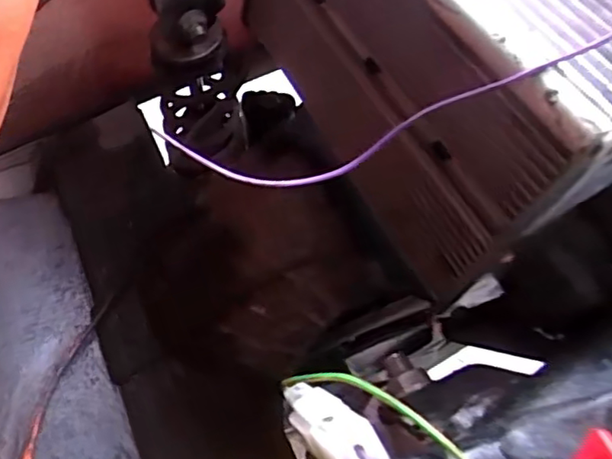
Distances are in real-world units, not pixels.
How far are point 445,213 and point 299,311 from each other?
13.3 cm

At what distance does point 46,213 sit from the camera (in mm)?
410

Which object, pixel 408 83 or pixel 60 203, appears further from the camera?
pixel 60 203

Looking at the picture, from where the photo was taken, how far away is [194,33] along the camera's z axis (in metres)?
0.320

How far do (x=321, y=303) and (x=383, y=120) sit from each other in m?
0.128

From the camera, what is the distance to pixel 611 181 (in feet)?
0.566

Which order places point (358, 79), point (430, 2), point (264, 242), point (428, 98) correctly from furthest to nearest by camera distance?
1. point (264, 242)
2. point (358, 79)
3. point (428, 98)
4. point (430, 2)

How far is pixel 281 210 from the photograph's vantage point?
0.333 m

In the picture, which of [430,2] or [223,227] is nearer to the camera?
[430,2]

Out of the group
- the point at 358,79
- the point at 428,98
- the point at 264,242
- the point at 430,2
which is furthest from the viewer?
the point at 264,242

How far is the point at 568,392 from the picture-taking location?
0.166 meters

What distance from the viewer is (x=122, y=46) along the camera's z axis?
1.403ft

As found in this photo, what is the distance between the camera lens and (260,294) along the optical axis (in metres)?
0.333

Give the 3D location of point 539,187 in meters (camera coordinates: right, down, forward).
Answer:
(0.057, -0.012, 0.174)

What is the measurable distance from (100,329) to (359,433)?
26.4 cm

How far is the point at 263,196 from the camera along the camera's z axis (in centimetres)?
34.1

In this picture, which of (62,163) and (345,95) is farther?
(62,163)

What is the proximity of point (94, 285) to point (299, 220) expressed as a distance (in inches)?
5.93

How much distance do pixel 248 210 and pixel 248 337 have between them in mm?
68

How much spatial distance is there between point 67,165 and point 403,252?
0.920 feet

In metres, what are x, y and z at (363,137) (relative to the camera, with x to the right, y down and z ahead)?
(0.020, -0.037, 0.244)

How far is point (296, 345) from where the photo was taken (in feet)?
1.075

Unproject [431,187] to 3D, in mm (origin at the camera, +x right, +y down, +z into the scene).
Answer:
(39, -15, 214)
